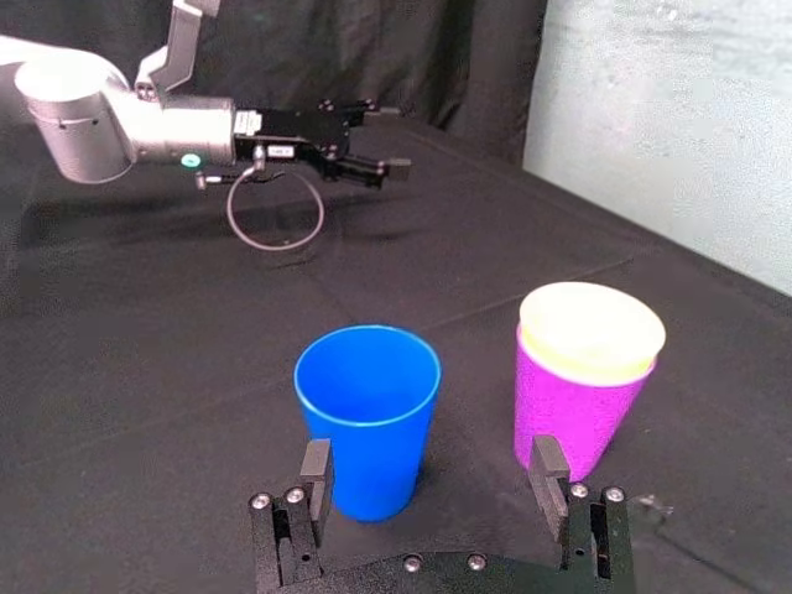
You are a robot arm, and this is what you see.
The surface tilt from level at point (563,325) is 2°.
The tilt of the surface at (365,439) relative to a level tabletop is 83°.
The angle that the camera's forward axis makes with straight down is 56°.
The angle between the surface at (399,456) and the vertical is 7°.
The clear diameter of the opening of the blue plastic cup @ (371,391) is 61 mm.
